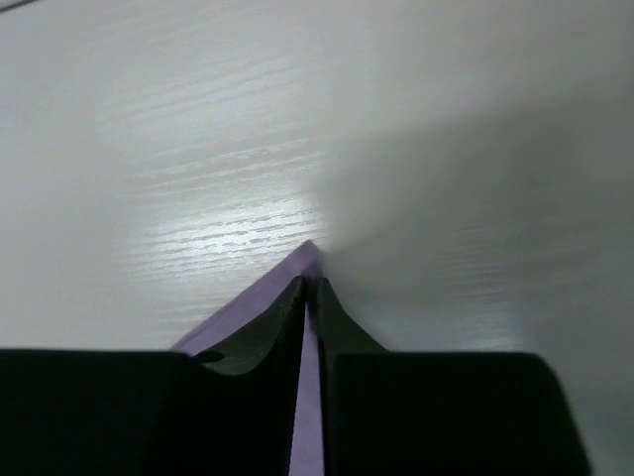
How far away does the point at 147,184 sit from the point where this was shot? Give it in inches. Somewhere near 6.1 inches.
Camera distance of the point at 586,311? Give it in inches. Estimated at 5.5 inches.
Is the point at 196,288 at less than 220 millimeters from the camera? yes
